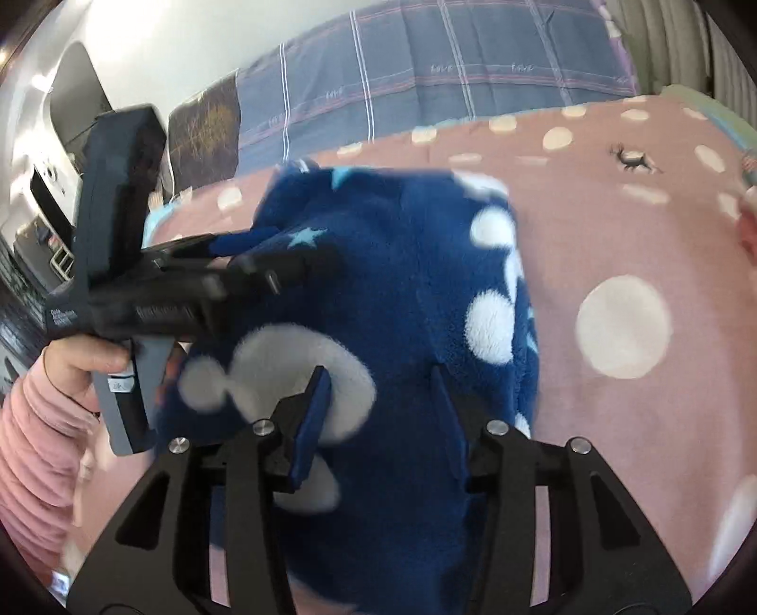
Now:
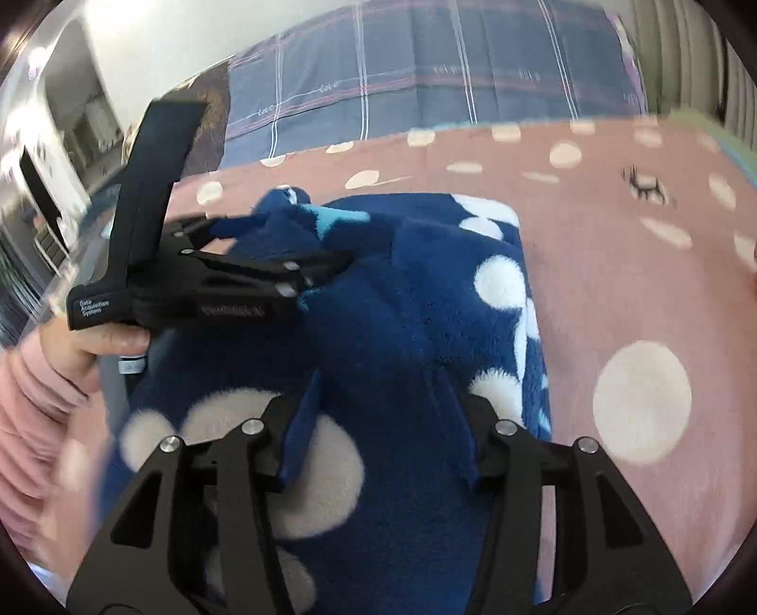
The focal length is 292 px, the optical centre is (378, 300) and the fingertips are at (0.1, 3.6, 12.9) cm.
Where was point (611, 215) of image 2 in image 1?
[598, 186]
